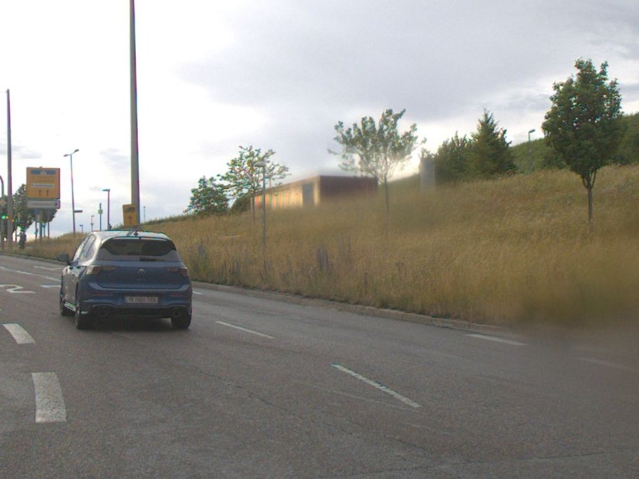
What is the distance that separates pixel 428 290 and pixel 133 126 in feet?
88.3

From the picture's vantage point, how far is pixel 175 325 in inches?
585

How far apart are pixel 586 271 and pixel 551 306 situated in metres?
3.72

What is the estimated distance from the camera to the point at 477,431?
25.7 ft

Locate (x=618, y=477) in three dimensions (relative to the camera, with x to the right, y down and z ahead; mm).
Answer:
(1833, 1391, 6479)

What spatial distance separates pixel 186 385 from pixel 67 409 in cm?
154

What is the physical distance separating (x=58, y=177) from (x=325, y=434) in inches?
2234

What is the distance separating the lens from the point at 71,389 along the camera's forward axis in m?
9.82

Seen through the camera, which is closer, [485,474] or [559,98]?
[485,474]

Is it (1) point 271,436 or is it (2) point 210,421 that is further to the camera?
(2) point 210,421

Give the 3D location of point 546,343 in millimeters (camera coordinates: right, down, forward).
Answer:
(3275, 1429, 15168)

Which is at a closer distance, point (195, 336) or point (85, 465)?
point (85, 465)

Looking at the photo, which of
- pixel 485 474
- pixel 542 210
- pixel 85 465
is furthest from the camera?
pixel 542 210

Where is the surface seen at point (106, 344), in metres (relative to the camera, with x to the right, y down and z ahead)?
(-2.79, 1.30, 13.52)

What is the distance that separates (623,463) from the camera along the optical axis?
695 centimetres

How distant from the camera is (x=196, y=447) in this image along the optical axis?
285 inches

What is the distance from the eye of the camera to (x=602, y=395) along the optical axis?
9.94 meters

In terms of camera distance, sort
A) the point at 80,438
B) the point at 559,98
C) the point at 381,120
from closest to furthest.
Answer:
the point at 80,438
the point at 559,98
the point at 381,120

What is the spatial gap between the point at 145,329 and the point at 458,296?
20.4 ft

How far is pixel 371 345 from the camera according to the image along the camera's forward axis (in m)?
14.1

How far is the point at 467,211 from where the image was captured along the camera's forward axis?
45354 millimetres

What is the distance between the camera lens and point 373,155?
44245mm

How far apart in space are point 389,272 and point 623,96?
47.4 feet
